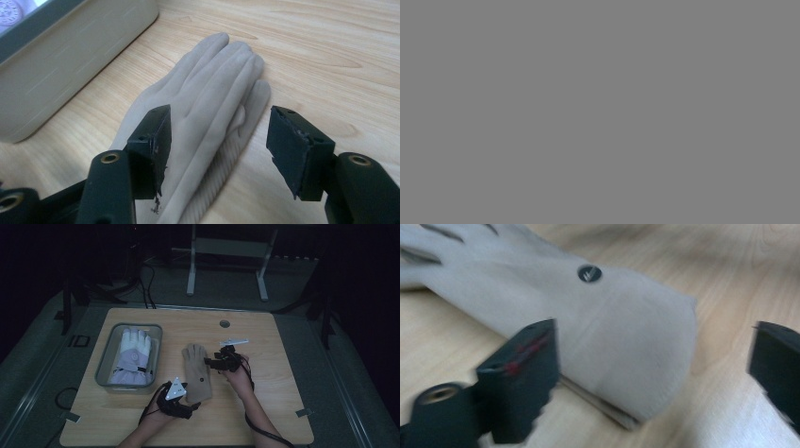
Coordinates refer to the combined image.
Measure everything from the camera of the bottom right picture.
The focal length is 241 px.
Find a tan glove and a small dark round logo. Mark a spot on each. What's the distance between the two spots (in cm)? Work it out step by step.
Tan glove: pixel (580, 320), depth ≈ 14.3 cm
Small dark round logo: pixel (589, 274), depth ≈ 16.3 cm
Gap across the image ≈ 3.2 cm
Depth gap = 16.3 - 14.3 = 2.0 cm
Distance = √(gap across the image² + depth gap²) = √(3.2² + 2.0²) = 3.8 cm
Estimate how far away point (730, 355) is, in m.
0.153
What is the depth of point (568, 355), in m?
0.129
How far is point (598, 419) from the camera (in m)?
0.125
